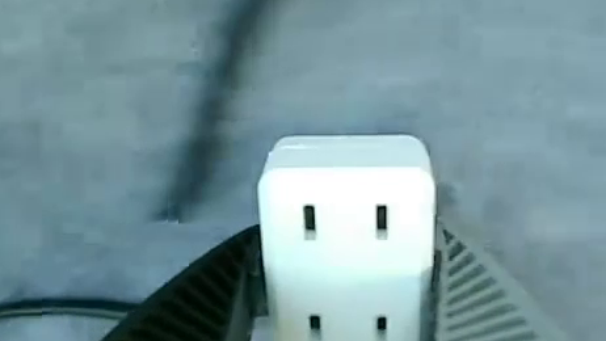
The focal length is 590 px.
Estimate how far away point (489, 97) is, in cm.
11.9
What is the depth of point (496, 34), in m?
0.113
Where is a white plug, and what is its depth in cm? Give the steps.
Position in the image: (345, 201)
Edge pixels: (265, 273), (430, 273)
Apparent size = 430 - 265 = 165 px
Actual size ≈ 3.2 cm
Depth = focal length * actual size / apparent size = 590 * 3.2 / 165 = 11.4 cm
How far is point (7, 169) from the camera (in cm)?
12.9
